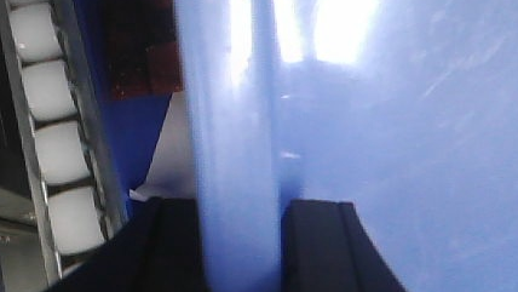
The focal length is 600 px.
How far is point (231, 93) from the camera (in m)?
0.092
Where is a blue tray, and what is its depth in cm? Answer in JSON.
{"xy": [445, 91], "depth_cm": 14.8}
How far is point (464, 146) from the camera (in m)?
0.155
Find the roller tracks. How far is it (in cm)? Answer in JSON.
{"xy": [35, 44], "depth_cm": 32.9}
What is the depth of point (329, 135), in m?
0.143
